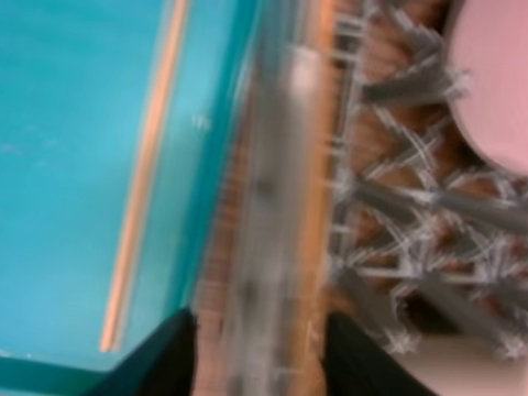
For a straight-on approach to the teal tray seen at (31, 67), shift the end effector 12.6cm left and 5.5cm up.
The axial distance from the jaws to the teal tray is 13.4cm.
